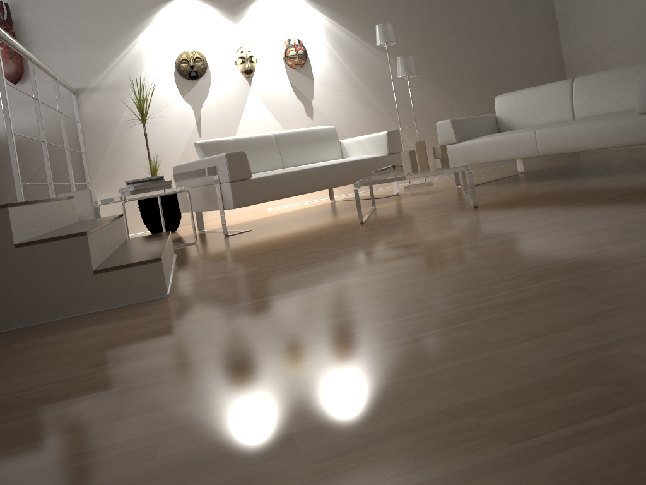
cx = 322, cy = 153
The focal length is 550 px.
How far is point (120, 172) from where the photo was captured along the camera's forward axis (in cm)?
543

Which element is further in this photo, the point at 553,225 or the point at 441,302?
the point at 553,225

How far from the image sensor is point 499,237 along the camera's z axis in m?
2.19

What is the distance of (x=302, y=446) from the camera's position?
831 millimetres

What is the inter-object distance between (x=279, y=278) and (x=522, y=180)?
2.89 metres

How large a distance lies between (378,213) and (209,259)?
1.27m

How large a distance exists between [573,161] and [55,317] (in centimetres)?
489

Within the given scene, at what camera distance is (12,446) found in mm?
1003

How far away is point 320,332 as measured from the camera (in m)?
1.37

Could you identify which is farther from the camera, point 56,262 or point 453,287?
point 56,262

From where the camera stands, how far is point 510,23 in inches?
258

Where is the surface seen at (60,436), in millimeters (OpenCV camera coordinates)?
(-480, 516, 1008)

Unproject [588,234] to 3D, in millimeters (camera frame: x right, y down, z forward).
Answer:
(950, 288, 1978)

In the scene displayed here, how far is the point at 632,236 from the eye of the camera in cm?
184

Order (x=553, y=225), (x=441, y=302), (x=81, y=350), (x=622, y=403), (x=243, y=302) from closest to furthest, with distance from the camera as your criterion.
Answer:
(x=622, y=403), (x=441, y=302), (x=81, y=350), (x=243, y=302), (x=553, y=225)

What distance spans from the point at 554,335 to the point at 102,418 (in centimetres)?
90

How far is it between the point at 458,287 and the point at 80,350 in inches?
42.9

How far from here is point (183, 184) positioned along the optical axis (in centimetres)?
435

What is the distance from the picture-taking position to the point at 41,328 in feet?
6.33

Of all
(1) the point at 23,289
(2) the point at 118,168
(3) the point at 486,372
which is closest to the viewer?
(3) the point at 486,372

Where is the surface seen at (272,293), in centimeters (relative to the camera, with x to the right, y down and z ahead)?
(-17, 47, 187)

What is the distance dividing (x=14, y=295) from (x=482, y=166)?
5.27 metres

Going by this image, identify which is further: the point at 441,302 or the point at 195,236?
the point at 195,236
